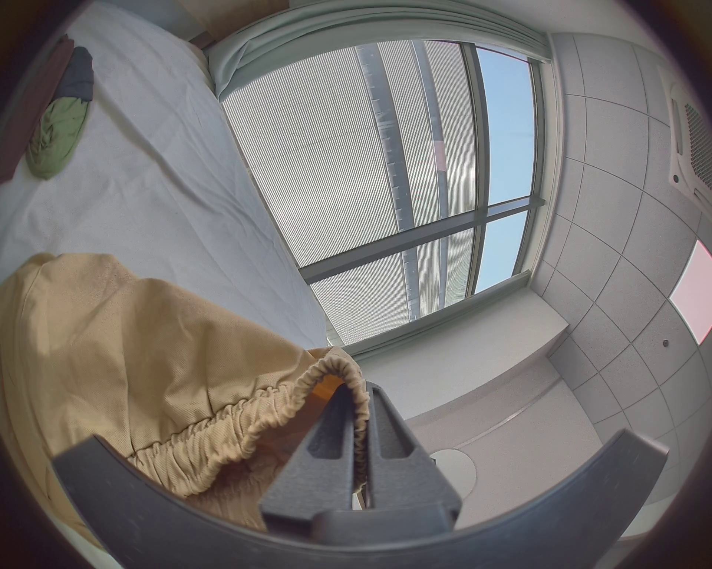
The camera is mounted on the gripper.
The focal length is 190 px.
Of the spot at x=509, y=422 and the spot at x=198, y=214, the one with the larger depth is the spot at x=509, y=422.
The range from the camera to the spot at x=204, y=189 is 0.45 m.
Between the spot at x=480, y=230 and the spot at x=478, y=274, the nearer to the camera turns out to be the spot at x=480, y=230.
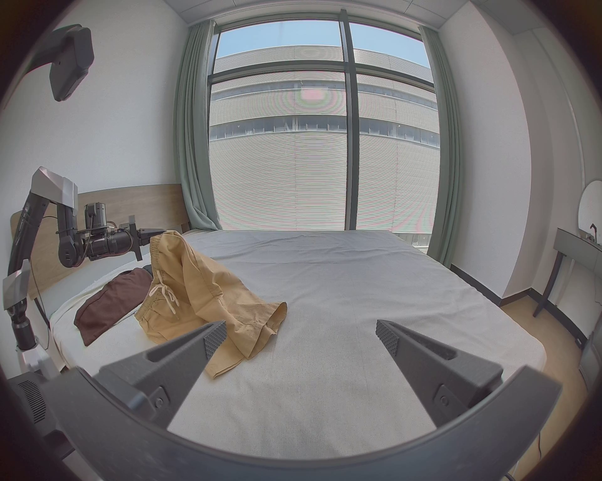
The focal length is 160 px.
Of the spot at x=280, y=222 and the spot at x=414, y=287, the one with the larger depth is the spot at x=280, y=222.
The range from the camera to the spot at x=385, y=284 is 0.60 m.
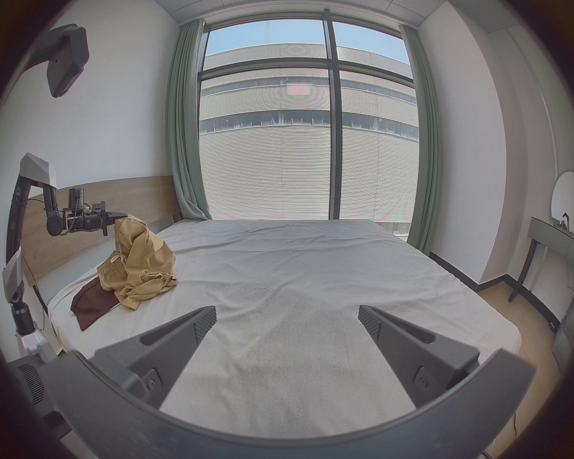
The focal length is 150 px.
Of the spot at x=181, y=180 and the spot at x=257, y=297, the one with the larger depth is the spot at x=181, y=180.
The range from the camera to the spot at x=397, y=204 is 1.43 m.
